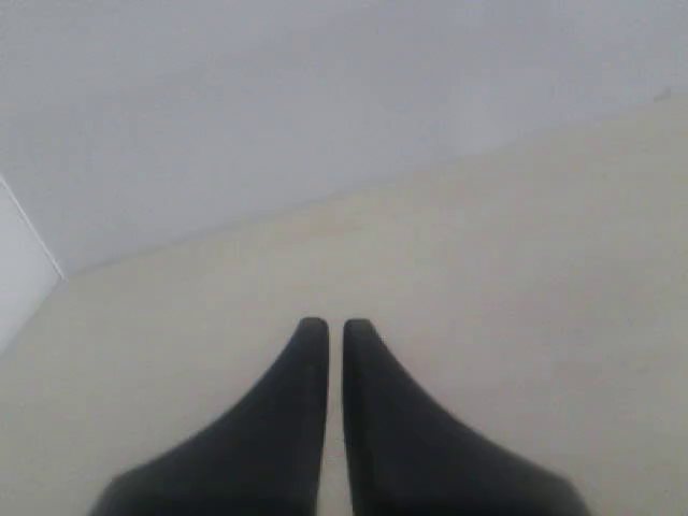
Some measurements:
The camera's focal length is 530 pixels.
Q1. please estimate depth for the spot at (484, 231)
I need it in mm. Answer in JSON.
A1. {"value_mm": 459}

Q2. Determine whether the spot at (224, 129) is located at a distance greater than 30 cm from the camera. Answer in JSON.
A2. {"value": true}

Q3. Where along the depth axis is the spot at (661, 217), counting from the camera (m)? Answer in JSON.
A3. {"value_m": 0.409}

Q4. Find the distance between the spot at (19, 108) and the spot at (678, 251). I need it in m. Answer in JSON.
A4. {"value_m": 0.583}

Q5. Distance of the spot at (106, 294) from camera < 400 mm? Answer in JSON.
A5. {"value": false}

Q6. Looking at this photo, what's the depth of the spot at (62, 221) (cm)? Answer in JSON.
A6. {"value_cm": 58.5}

